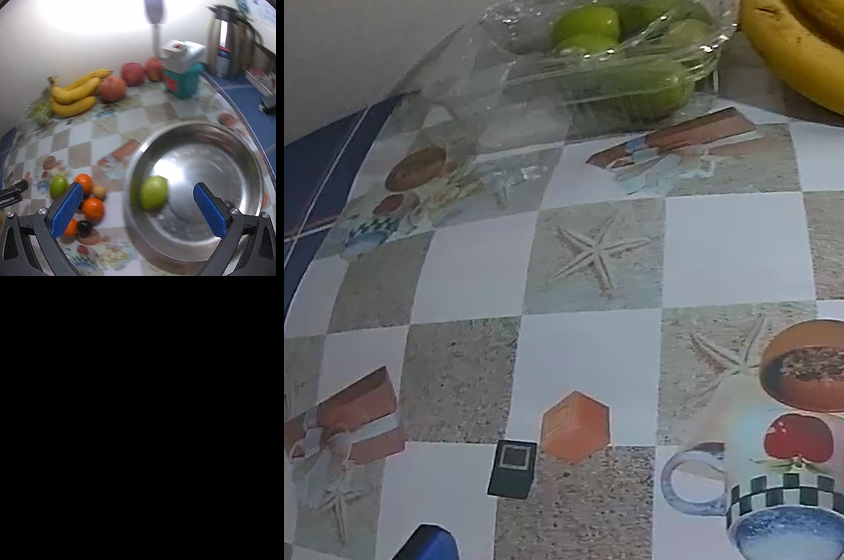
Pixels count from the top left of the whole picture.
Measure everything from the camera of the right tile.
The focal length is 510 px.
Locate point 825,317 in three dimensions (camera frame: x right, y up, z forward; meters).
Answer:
(0.106, -0.013, 0.188)

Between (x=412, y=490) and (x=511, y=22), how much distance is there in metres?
0.326

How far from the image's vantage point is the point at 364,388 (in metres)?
0.256

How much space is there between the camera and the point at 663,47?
0.834 feet

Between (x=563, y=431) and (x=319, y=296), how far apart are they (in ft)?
0.649

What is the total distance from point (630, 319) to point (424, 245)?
139mm

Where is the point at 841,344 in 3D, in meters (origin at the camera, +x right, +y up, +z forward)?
(0.109, -0.023, 0.180)

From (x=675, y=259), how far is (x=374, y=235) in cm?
20.1

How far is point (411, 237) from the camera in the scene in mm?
303

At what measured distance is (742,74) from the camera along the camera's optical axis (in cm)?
29.7

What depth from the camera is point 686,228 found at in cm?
23.5

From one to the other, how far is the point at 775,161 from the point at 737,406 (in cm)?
13.3

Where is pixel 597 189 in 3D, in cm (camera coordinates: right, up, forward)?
(1.6, 4.8, 26.9)

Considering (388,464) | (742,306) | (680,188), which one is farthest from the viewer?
(680,188)

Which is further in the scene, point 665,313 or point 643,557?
point 665,313

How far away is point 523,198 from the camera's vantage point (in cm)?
28.6

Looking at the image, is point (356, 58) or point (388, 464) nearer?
point (388, 464)

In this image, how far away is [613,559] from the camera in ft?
0.550

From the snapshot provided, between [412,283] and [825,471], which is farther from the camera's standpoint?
[412,283]

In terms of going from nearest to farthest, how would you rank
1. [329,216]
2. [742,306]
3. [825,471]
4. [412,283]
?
1. [825,471]
2. [742,306]
3. [412,283]
4. [329,216]

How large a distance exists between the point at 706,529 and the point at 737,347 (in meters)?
0.074

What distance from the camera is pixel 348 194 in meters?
0.376

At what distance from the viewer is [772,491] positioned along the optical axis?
16.0 centimetres
